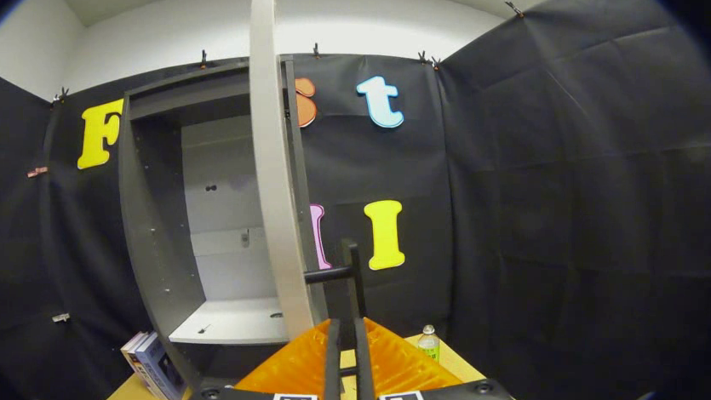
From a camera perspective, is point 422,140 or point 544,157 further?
point 422,140

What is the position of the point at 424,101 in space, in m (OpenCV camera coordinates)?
(0.312, -0.505, 1.155)

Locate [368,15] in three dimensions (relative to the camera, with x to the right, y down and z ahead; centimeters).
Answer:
(7.9, -108.8, 113.7)

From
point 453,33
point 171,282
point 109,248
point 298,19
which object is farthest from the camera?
point 453,33

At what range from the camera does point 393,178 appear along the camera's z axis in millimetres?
1096

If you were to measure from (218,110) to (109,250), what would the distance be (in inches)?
28.71

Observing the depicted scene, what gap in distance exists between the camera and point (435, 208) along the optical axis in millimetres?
1141

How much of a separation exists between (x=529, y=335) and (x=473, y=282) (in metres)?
0.368

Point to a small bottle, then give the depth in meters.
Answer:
[428, 342], 0.634 meters

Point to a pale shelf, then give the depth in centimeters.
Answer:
(234, 322), 54.5 centimeters

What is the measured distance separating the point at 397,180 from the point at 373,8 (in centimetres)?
107.7

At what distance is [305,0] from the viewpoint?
3.443 feet

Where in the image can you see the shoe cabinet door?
(272,143)

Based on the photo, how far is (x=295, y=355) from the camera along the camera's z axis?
0.333 ft

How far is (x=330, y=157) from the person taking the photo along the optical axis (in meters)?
1.028

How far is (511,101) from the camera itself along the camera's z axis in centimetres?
80.4

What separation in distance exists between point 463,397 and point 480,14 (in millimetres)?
2176

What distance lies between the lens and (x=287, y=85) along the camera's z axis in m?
0.474

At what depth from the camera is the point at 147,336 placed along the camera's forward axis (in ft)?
1.770

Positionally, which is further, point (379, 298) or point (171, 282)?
point (379, 298)
